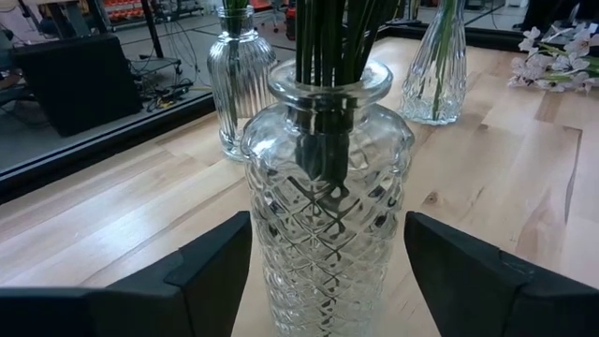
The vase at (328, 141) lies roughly 4.0cm from the fingertips.
